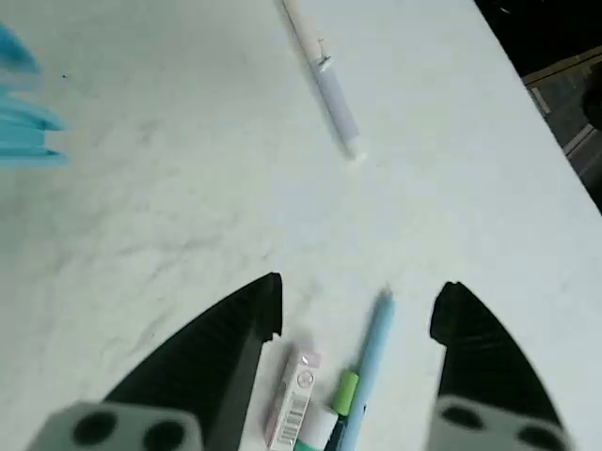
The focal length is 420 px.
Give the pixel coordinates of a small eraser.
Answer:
[293,403]

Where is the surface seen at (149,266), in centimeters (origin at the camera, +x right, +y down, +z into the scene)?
(-9.8, 2.5, 26.0)

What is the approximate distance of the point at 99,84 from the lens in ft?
0.85

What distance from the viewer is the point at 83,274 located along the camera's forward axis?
0.25 m

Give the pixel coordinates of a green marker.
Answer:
(345,394)

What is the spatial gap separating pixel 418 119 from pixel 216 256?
0.583 feet

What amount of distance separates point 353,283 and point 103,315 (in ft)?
0.53

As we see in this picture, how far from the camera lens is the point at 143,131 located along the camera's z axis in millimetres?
262

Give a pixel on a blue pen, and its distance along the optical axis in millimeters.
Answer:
(372,347), 303 millimeters

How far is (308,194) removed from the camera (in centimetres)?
29.0

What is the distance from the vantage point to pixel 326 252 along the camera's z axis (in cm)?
29.9

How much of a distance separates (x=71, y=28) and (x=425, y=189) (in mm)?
255

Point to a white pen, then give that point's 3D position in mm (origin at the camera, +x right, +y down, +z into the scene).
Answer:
[324, 80], at (10, -101, 293)

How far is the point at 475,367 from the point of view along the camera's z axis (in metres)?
0.09

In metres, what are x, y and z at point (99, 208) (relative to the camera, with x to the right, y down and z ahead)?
(-0.124, -0.010, 0.250)

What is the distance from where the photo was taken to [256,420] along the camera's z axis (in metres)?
0.28

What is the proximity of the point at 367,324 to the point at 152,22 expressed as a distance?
24.6cm

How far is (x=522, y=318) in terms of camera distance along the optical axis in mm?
343
